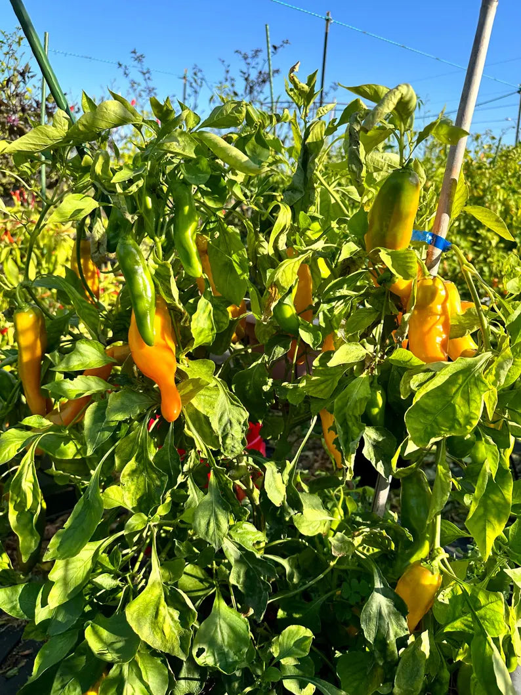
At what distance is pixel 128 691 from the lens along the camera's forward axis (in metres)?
0.71

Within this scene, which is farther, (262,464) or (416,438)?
(262,464)

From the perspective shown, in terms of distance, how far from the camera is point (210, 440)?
2.34 ft

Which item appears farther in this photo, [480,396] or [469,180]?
[469,180]

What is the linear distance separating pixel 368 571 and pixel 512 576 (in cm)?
20

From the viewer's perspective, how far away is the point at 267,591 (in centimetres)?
75

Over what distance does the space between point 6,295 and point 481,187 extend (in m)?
3.14

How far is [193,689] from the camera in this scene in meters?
0.81

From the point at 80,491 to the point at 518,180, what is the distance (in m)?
3.29

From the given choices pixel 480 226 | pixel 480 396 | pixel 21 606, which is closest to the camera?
pixel 480 396

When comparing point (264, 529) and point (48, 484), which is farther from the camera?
point (48, 484)

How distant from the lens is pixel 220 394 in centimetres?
70

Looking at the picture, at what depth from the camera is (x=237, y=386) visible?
836mm

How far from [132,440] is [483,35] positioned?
676 mm

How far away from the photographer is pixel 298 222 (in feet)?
2.53

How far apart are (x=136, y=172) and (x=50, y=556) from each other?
1.44 feet

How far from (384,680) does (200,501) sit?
1.21 ft

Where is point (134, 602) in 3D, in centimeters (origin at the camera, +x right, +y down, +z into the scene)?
(-16, 31, 69)

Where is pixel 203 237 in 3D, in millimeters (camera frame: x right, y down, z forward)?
(-78, -151, 770)

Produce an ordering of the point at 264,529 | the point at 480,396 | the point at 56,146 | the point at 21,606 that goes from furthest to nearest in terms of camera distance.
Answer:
1. the point at 264,529
2. the point at 21,606
3. the point at 56,146
4. the point at 480,396

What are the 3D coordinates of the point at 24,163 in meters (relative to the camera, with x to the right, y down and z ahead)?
(-0.31, -0.24, 0.73)

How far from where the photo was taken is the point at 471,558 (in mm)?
756

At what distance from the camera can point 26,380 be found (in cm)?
82
